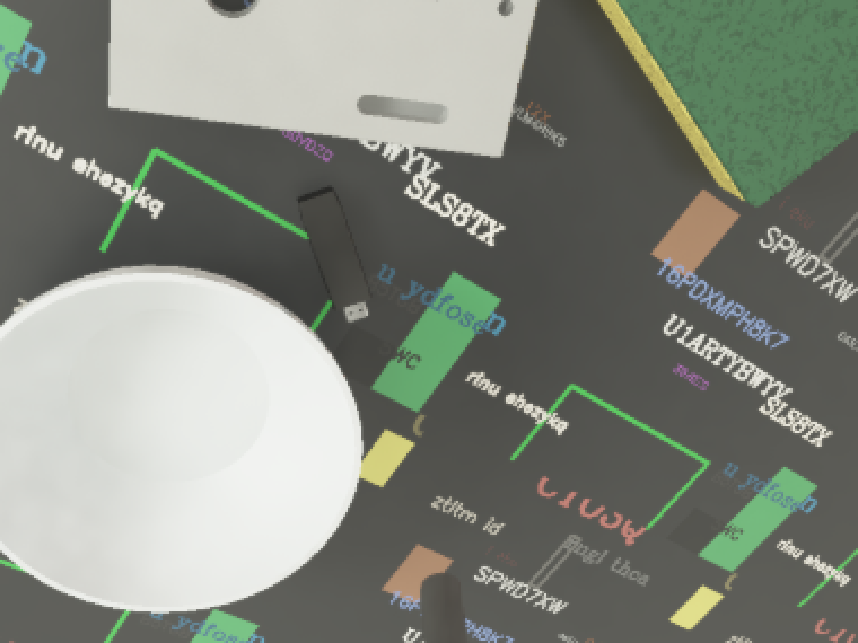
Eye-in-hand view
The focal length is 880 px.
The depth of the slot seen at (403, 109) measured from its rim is 8 millimeters.
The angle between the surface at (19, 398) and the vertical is 42°.
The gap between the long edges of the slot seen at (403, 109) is 6 millimeters.
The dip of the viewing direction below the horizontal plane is 63°.
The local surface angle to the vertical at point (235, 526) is 39°.
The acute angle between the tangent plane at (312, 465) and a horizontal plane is 54°.
